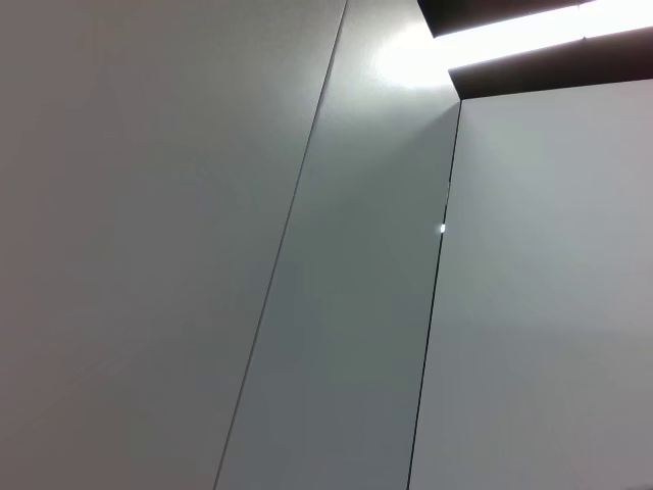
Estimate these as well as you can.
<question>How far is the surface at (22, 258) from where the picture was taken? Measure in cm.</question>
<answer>That's 37.3 cm.</answer>
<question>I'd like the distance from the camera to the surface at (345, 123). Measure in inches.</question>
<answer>The camera is 29.1 in from the surface at (345, 123).</answer>
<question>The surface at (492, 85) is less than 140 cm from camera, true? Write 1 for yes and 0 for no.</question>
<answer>0</answer>
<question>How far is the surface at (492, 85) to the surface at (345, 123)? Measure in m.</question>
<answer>That's roughly 2.378 m.</answer>
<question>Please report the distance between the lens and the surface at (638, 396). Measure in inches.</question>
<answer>Estimated at 30.2 in.</answer>
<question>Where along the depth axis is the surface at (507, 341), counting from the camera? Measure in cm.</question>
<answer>Around 87.3 cm.</answer>
